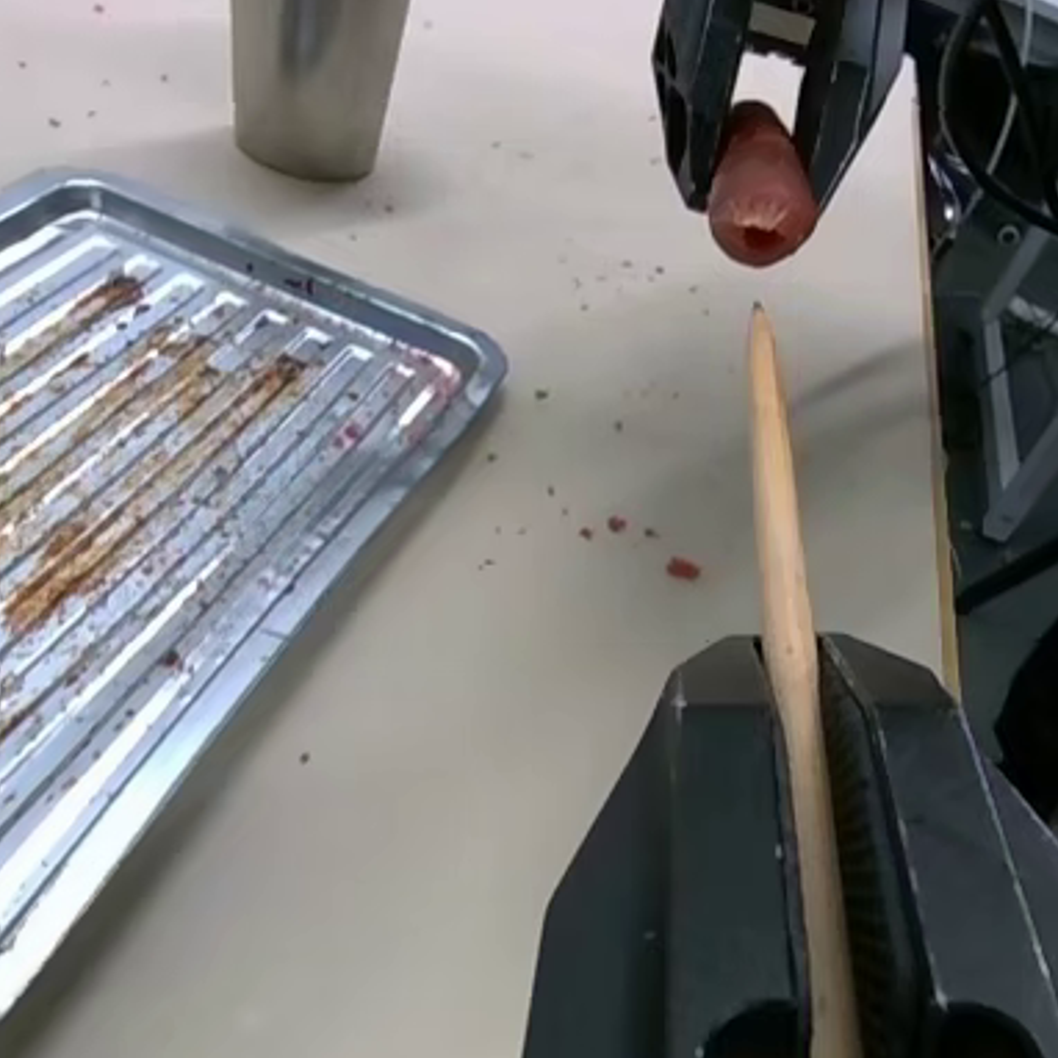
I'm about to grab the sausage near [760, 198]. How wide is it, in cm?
1.7 cm
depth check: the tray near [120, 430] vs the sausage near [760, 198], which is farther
The tray
